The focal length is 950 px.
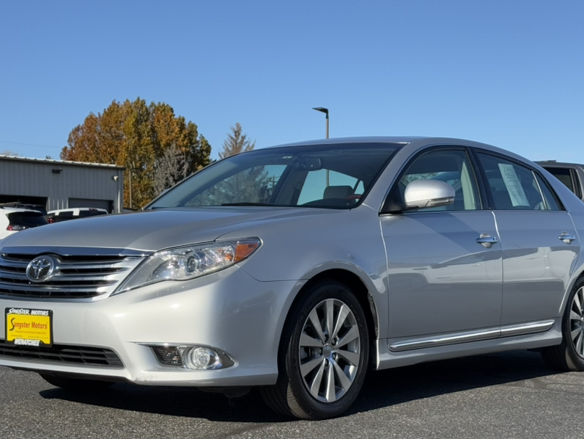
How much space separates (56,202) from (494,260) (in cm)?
4298

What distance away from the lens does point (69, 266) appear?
4.74 metres

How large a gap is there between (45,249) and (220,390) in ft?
3.80

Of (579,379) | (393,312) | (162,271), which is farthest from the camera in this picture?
(579,379)

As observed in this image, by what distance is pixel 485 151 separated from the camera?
678cm

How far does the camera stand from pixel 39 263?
4.84 meters

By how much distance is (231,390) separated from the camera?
4.78m

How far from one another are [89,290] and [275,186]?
177 centimetres

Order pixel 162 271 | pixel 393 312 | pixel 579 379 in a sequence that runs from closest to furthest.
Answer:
pixel 162 271, pixel 393 312, pixel 579 379

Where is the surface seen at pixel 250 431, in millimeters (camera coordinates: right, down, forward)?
(-205, 1057, 4723)

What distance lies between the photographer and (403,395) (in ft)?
19.3

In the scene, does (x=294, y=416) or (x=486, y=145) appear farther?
(x=486, y=145)

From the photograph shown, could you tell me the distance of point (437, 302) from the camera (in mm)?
5722

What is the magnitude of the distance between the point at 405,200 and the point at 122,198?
4643 centimetres

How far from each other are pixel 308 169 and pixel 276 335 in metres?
1.67

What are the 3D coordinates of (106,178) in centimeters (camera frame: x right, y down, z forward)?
(-980, -219, 5013)

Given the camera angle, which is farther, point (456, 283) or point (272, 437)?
point (456, 283)

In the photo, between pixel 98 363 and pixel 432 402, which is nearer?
pixel 98 363

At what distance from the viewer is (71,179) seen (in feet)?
157

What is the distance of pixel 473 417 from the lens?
5195 mm

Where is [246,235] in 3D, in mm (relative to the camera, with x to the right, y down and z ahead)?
(-230, 80, 4793)

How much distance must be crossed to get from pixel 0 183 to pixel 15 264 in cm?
4113

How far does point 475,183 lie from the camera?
6.49m
